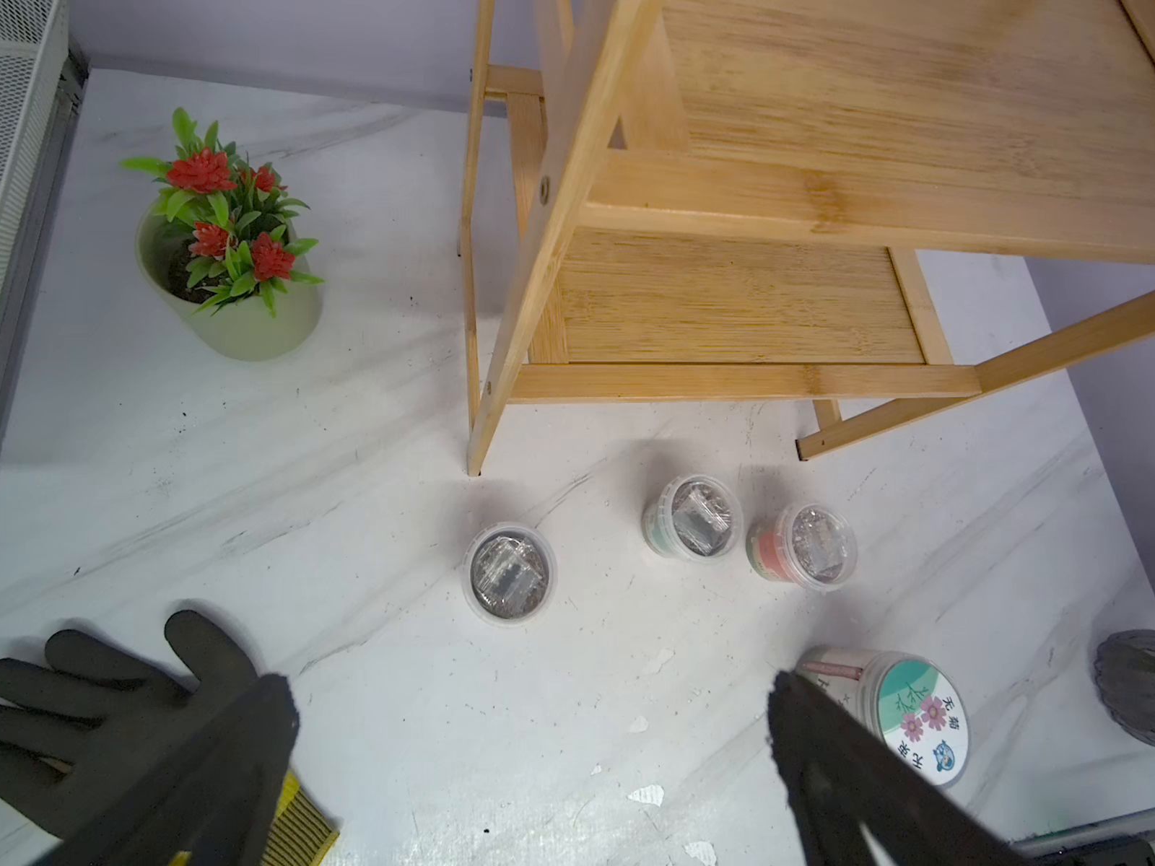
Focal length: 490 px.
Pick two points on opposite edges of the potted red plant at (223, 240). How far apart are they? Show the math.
Physical span ≈ 12.0 cm
Edges: (164, 299), (281, 184)
Span in the image = √((281 − 164)² + (299 − 184)²) = 164 px
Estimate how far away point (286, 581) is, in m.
0.376
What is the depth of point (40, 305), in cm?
39.7
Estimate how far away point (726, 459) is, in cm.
48.5
